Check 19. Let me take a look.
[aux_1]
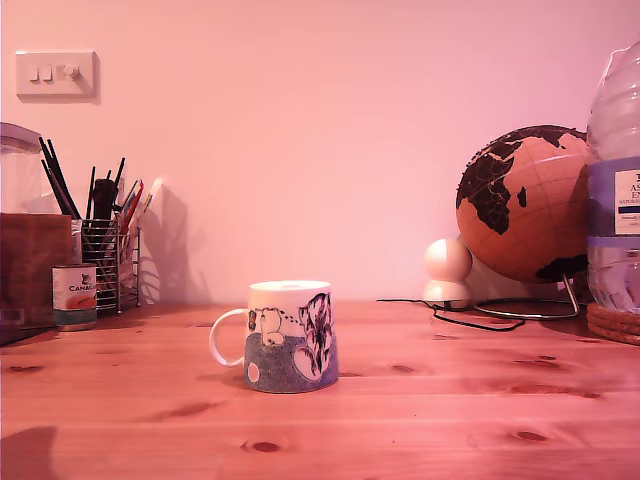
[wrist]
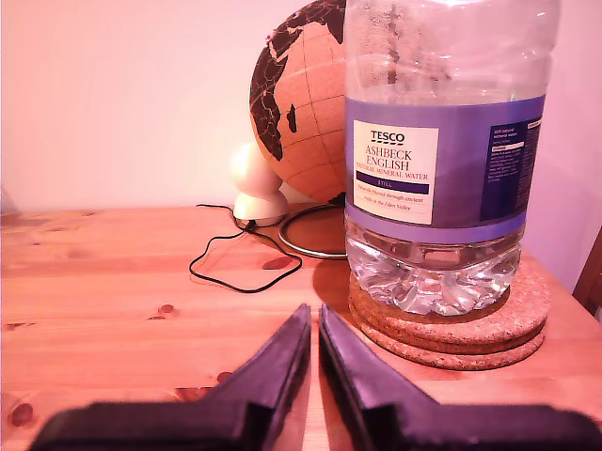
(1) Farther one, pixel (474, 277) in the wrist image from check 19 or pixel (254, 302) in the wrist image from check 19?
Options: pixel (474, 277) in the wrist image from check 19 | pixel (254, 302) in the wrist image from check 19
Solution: pixel (254, 302) in the wrist image from check 19
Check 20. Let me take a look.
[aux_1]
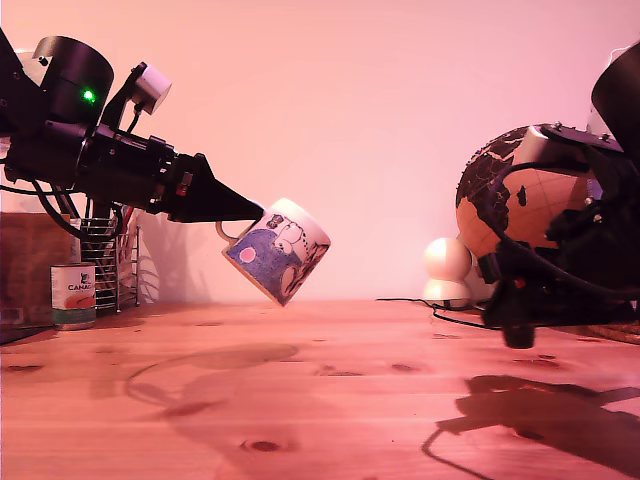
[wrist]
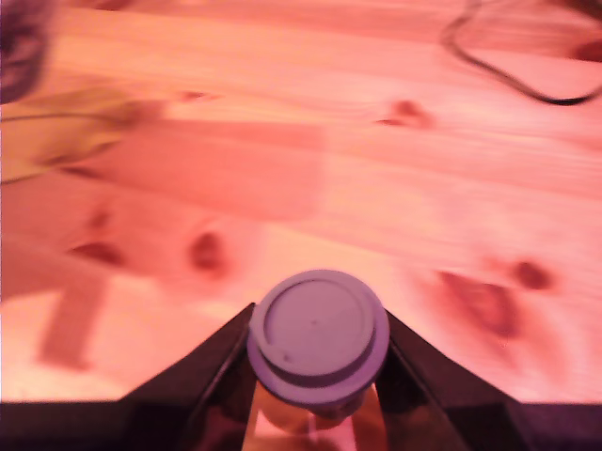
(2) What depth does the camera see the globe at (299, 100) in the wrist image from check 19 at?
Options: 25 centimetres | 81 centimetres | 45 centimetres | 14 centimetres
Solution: 45 centimetres
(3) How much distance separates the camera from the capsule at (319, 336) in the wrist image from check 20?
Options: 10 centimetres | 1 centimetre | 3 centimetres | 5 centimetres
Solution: 10 centimetres
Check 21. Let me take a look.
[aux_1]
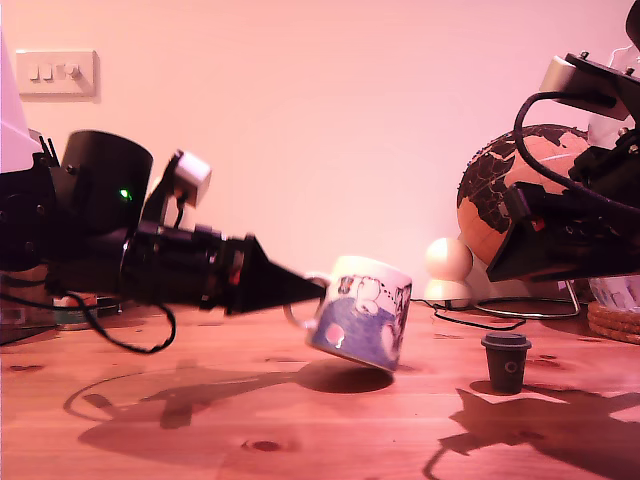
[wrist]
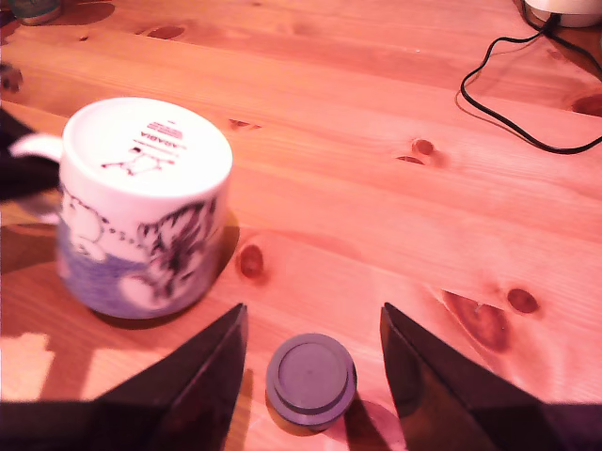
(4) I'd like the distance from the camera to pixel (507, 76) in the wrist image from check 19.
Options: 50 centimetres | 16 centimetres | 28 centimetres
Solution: 28 centimetres
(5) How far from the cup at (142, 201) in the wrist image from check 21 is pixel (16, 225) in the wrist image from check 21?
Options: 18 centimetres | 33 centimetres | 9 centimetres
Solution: 18 centimetres
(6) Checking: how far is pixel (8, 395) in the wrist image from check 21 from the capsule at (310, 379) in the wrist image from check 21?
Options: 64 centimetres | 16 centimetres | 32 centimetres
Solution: 16 centimetres
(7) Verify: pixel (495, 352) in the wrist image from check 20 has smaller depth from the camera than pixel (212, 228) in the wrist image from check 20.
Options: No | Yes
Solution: Yes
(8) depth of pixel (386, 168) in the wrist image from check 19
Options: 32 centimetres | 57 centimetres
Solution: 32 centimetres
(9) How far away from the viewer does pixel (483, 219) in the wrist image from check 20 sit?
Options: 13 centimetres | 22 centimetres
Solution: 22 centimetres
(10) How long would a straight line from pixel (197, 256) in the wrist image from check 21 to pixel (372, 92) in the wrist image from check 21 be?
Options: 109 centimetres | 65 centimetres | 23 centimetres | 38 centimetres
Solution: 23 centimetres
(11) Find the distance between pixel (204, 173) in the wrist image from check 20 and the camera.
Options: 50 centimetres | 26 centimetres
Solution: 26 centimetres
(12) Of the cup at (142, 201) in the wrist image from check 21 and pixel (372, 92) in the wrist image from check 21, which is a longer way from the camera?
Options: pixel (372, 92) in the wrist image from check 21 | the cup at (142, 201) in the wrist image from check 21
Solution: pixel (372, 92) in the wrist image from check 21
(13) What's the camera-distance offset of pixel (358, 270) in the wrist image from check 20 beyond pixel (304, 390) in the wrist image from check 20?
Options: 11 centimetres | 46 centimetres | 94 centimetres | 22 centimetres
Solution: 11 centimetres
